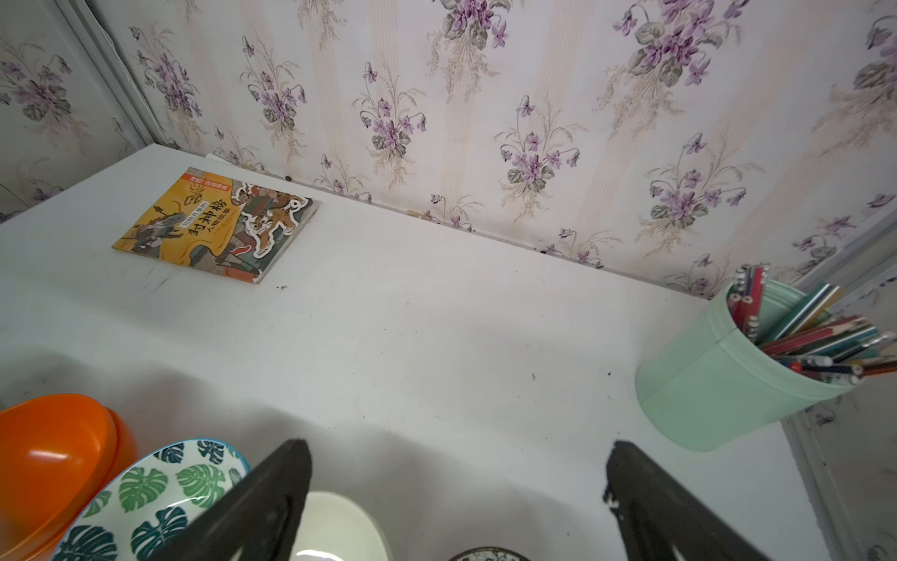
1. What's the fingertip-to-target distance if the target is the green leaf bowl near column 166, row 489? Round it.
0.31 meters
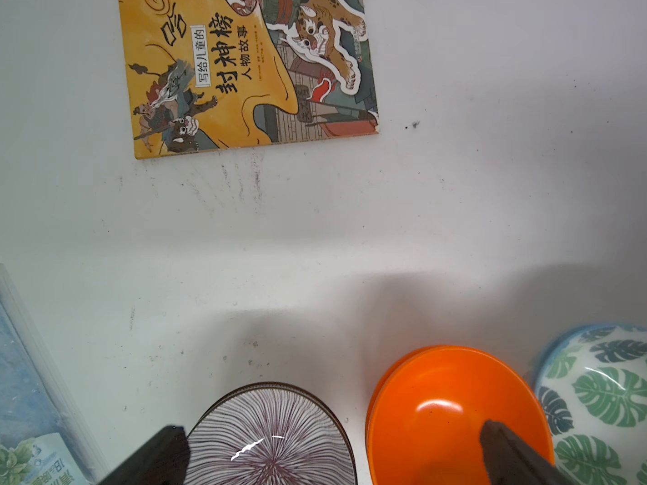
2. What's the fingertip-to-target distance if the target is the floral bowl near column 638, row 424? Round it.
0.27 meters
